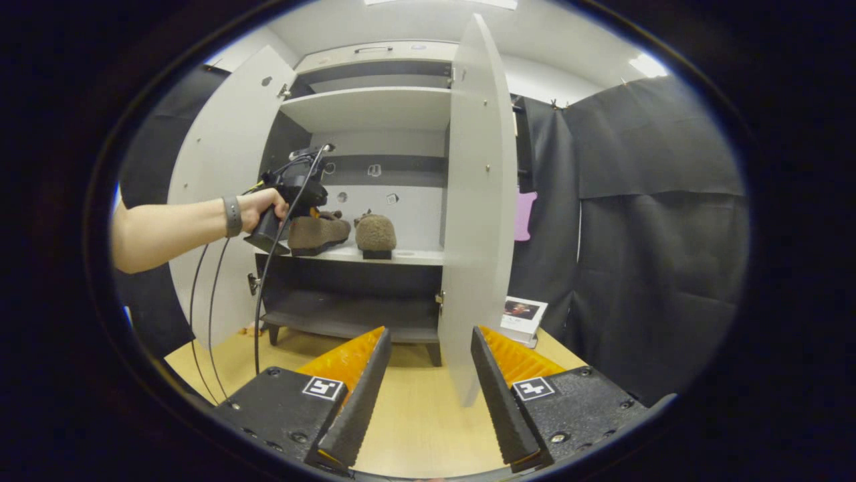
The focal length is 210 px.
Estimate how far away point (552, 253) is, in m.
0.97
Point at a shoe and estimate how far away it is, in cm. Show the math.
Location: (376, 231)
Edges: (355, 237), (394, 232)
Apparent span = √((394 - 355)² + (237 - 232)²) = 39 px
True span ≈ 7.1 cm
Distance from the camera = focal length · true span / apparent span = 210 · 7.1 / 39 = 38.2 cm
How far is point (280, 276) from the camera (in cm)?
53.1
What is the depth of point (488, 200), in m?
0.21
